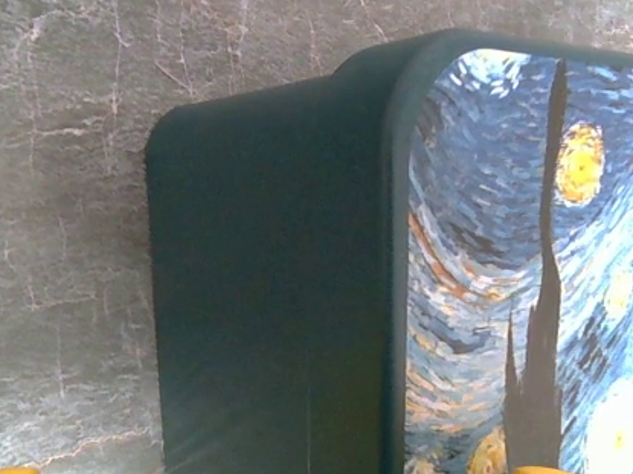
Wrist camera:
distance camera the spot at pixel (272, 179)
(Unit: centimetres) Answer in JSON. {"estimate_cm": 8.4}
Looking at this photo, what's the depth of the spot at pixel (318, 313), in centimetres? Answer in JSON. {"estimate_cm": 7.7}
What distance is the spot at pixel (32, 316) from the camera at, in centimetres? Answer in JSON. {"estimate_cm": 11.5}
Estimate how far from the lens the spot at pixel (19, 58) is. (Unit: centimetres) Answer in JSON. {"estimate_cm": 11.0}
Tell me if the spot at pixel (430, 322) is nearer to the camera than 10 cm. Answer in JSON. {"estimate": true}
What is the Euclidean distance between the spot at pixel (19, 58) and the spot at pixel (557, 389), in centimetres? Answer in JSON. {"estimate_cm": 11.1}
